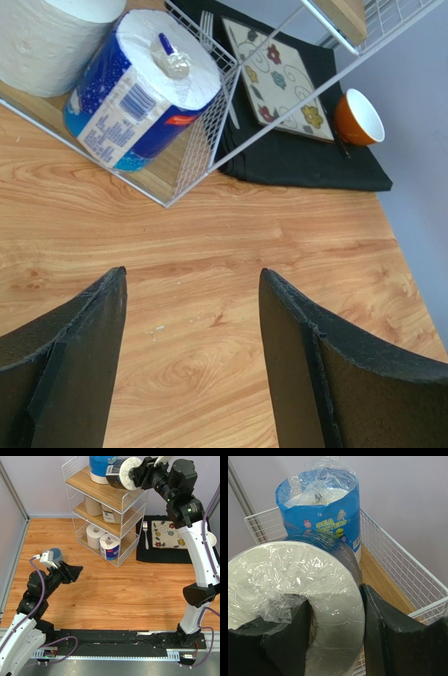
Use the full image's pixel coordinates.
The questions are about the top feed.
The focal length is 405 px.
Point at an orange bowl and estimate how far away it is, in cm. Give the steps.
Location: (358, 116)
Endpoints: (343, 95), (368, 144)
Apparent span = √((368 - 343)² + (144 - 95)²) = 55 px
Real span ≈ 10.3 cm
Distance = focal length · real span / apparent span = 405 · 10.3 / 55 = 75.8 cm
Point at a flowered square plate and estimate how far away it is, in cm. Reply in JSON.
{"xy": [277, 80], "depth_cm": 69.8}
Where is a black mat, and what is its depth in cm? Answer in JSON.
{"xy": [315, 164], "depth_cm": 66.7}
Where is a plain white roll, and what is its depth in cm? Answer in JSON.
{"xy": [34, 37], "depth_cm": 32.4}
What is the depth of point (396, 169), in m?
0.832
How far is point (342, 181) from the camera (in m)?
0.702
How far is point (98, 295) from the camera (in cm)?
11.1
